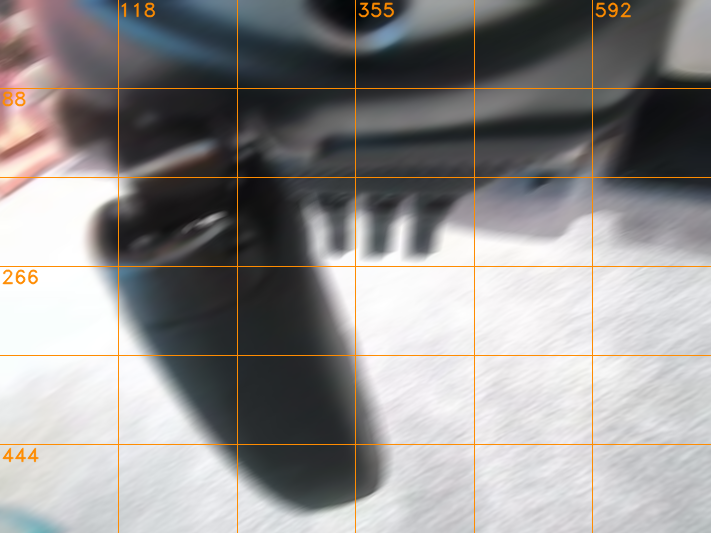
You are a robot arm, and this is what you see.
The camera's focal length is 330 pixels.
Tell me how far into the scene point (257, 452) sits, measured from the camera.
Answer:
around 77 mm
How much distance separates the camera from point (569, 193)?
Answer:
around 635 mm
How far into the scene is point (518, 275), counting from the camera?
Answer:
around 540 mm
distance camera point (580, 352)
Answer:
around 430 mm
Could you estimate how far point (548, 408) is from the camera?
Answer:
around 398 mm
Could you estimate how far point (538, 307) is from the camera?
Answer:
around 492 mm
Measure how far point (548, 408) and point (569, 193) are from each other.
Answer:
around 431 mm
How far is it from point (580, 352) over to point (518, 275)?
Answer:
around 150 mm
